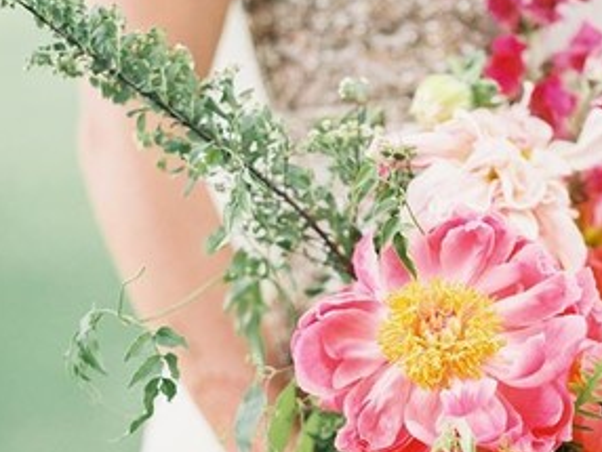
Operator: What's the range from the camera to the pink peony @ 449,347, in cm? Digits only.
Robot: 131
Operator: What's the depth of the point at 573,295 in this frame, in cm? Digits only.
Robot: 133
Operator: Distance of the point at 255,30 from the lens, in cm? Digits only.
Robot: 173
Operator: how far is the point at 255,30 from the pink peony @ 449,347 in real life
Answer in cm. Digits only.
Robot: 48
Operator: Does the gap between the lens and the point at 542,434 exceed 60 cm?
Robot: yes
